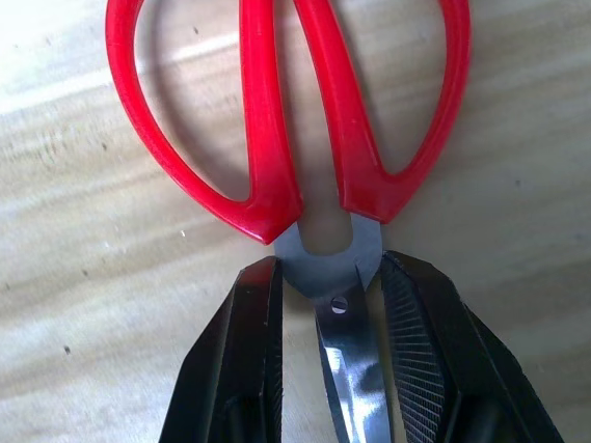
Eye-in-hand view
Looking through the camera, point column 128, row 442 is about 105 millimetres away.
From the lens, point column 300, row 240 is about 106 millimetres away.
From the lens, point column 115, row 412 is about 105 millimetres away.
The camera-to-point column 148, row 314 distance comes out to 107 millimetres.
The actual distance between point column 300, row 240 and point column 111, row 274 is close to 52 millimetres.
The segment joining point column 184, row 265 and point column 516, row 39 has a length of 105 millimetres.
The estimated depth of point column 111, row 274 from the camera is 109 millimetres.
